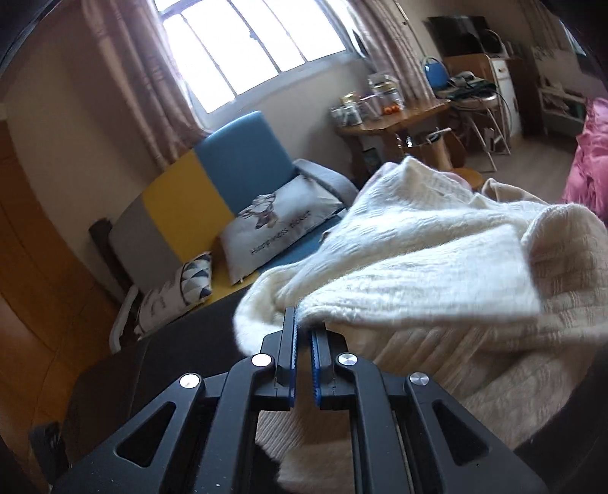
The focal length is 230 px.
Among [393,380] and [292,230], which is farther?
[292,230]

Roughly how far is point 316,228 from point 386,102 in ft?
2.698

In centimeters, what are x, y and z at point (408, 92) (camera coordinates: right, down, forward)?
(67.1, -99.7, 107.1)

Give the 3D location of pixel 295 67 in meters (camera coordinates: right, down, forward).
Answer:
(-0.025, -1.148, 1.100)

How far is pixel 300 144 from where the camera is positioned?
4.254 feet

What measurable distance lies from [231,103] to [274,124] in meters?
0.303

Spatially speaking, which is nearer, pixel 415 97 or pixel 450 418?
pixel 450 418

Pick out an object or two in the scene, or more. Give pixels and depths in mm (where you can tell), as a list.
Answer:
- grey pillow (281, 224): 894 mm
- sofa (212, 178): 1027 mm
- cream knitted sweater (436, 266)

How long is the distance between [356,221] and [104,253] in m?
1.544

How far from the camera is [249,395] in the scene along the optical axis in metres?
0.060

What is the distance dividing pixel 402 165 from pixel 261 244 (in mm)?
710

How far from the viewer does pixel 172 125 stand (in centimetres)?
95.7

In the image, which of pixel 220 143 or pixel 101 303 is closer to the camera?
pixel 220 143

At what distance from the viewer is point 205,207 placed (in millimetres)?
1058

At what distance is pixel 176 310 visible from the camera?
0.884 metres

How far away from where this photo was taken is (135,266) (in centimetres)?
110.3

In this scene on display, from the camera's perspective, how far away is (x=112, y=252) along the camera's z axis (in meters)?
1.097

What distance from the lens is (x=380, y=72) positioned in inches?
39.43
